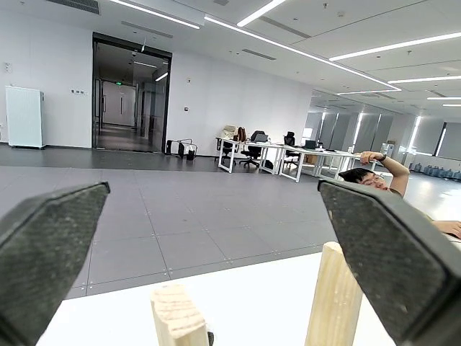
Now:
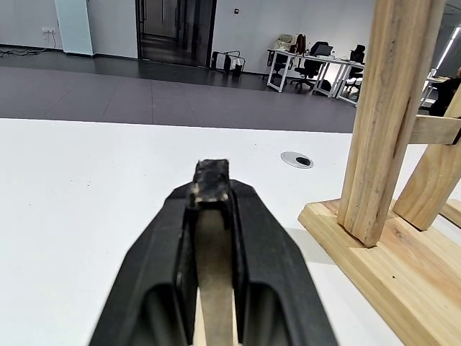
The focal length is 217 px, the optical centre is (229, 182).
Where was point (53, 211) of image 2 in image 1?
out of view
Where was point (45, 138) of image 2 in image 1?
out of view
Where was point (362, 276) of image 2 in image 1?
out of view
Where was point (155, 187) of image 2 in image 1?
out of view
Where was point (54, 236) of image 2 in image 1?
out of view
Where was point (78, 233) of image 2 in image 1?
out of view
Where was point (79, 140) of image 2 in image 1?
out of view
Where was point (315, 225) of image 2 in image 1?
out of view
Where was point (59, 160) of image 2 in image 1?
out of view
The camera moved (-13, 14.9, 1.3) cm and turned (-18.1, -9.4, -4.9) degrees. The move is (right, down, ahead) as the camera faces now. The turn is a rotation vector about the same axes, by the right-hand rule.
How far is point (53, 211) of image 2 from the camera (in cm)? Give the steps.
In image 1: out of view, so can't triangulate
Depth by eye ≈ 22.2 cm
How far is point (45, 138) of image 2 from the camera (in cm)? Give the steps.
In image 1: out of view, so can't triangulate
Depth by eye ≈ 33.2 cm
